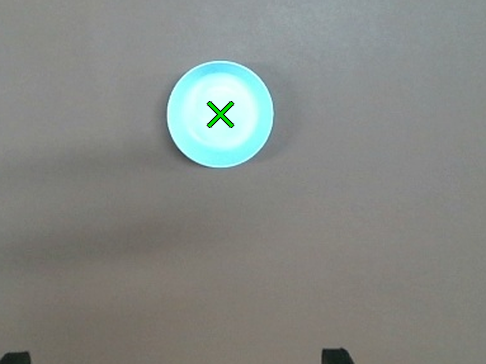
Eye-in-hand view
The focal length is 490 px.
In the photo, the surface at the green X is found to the right of the gripper.
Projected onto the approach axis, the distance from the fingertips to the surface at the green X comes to 17 inches.
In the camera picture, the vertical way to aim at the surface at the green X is up.
